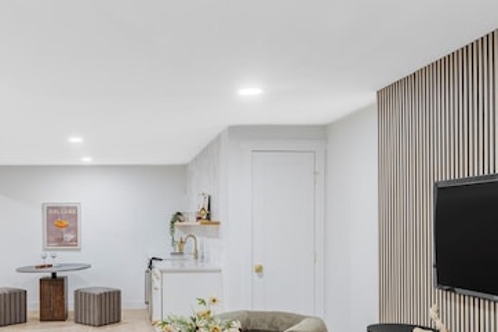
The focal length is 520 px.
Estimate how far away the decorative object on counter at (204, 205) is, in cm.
628.9
